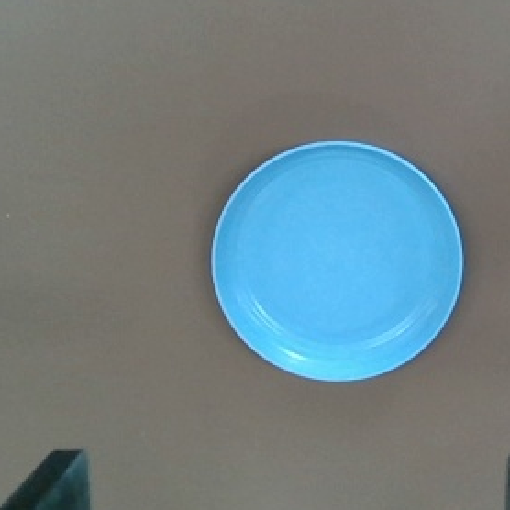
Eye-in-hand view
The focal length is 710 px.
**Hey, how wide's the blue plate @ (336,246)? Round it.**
8 inches.

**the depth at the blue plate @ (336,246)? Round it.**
23 inches.

